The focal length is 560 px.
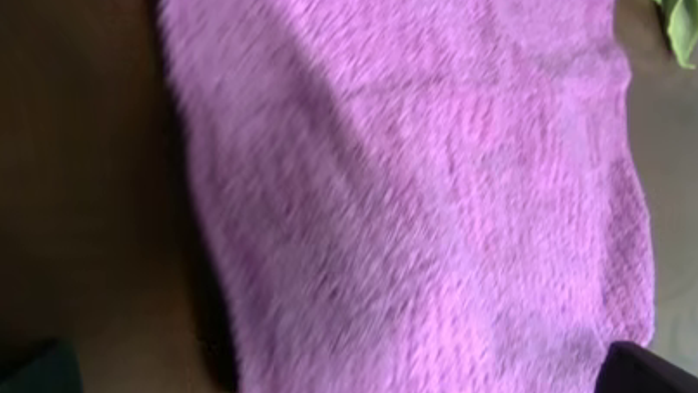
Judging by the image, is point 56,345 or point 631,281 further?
point 631,281

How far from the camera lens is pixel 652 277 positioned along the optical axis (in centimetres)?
32.0

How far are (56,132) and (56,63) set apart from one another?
1.3cm

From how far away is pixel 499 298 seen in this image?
0.210 meters

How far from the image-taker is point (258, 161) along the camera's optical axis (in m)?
0.126

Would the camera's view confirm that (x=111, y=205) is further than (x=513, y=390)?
No

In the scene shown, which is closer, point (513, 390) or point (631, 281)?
point (513, 390)

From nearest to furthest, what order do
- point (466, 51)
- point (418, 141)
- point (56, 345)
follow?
point (56, 345) < point (418, 141) < point (466, 51)

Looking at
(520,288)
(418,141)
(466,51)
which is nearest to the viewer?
(418,141)

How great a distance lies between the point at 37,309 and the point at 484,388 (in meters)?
0.132

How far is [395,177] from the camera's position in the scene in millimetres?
162

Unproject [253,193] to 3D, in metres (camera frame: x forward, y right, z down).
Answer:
(0.122, -0.021, -0.001)

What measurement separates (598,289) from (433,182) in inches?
6.68

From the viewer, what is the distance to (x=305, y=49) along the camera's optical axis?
0.466 ft

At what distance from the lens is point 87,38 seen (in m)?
0.102

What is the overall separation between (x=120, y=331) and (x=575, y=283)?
23.2 centimetres

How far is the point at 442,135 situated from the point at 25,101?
13.2 centimetres

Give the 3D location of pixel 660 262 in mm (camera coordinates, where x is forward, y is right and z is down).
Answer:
(422, 230, 48)

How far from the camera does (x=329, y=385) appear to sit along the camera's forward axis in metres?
0.126

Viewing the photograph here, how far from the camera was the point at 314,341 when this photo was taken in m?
0.123

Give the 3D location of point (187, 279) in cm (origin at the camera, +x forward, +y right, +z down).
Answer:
(11.9, -3.4, 1.7)

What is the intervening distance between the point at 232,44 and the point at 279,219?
41 millimetres

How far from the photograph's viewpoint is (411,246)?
0.155 m
